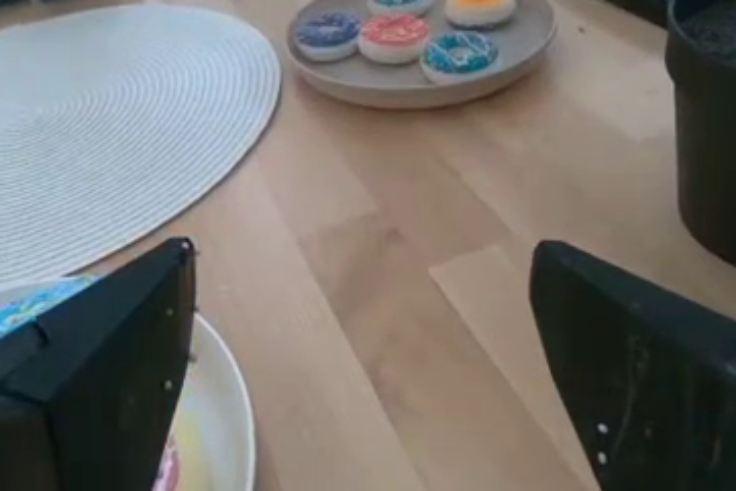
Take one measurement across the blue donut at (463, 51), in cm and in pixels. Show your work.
Actual size ≈ 4.3 cm
Edges: (427, 52), (496, 52)
Apparent size = 496 − 427 = 69 px
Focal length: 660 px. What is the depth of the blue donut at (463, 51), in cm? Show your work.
Depth = focal length × actual size / apparent size = 660 × 4.3 / 69 = 41.1 cm
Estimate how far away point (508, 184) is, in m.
0.343
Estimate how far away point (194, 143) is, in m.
0.416
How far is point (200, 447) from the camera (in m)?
0.228
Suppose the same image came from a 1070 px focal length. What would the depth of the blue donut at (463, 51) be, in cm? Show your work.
Depth = focal length × actual size / apparent size = 1070 × 4.3 / 69 = 66.7 cm
